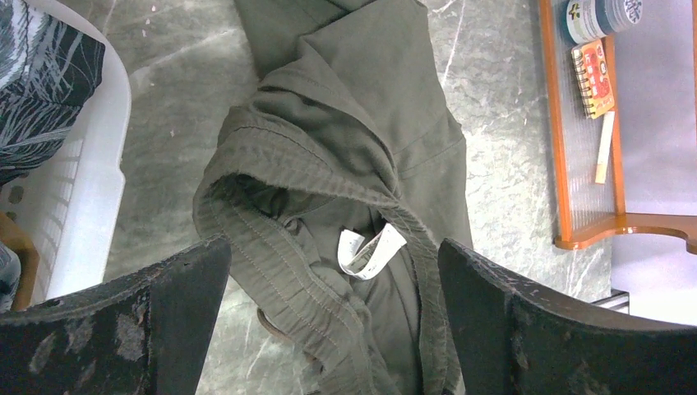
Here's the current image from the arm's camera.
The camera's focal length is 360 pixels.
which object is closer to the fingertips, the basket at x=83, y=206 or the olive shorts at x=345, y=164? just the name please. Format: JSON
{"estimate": "basket"}
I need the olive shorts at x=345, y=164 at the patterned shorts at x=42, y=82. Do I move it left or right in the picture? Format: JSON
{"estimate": "left"}
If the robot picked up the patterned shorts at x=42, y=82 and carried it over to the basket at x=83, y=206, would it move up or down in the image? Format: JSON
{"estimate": "down"}
